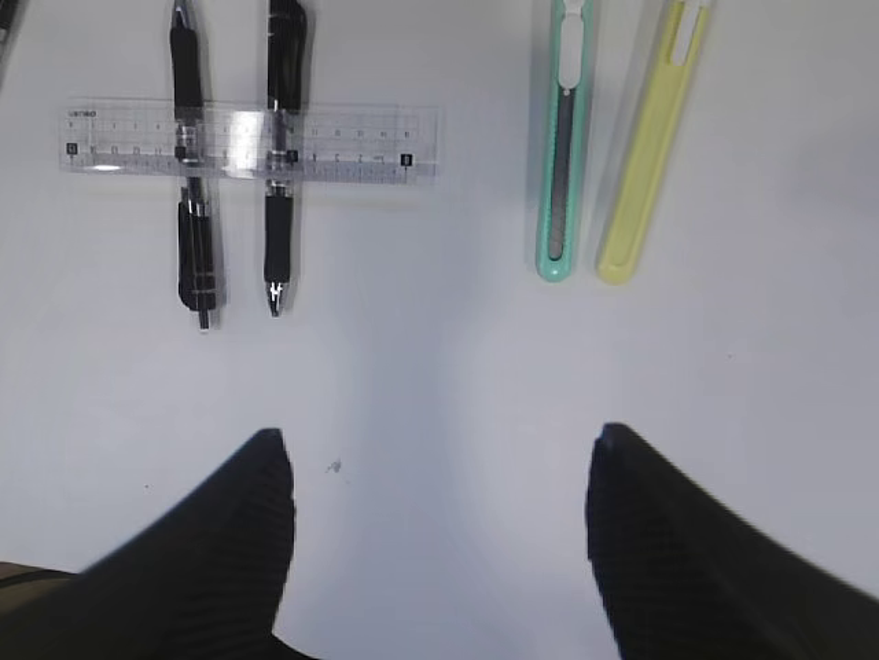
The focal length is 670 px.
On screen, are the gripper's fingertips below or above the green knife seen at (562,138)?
The gripper's fingertips appear below the green knife seen at (562,138) in the photo.
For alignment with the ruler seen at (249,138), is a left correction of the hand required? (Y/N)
Y
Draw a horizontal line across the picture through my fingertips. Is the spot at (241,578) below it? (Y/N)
Y.
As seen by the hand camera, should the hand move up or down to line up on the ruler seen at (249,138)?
Going by the hand-eye camera, the hand must shift toward the ruler seen at (249,138) up.
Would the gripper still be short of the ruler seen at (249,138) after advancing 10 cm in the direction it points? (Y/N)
Y
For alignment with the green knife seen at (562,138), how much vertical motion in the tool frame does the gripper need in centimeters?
In the wrist view, the vertical jog that puts the tool tip in line with the green knife seen at (562,138) is 1.9 cm up.
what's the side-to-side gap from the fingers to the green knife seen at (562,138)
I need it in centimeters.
The side offset from the fingertips to the green knife seen at (562,138) works out to 5.7 cm right.
